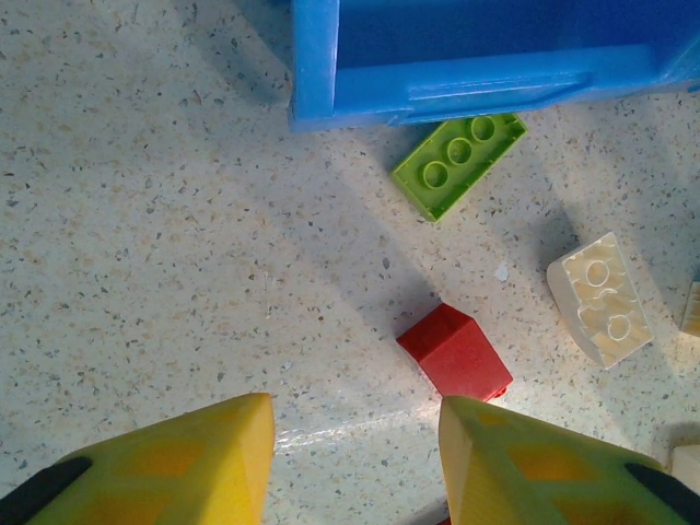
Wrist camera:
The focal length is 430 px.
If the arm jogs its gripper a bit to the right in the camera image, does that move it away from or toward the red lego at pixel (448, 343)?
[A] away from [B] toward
B
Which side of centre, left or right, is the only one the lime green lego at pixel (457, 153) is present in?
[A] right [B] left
A
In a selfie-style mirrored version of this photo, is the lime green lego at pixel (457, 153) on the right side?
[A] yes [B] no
B
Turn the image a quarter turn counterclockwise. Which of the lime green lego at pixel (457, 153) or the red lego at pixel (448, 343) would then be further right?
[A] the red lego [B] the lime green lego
A
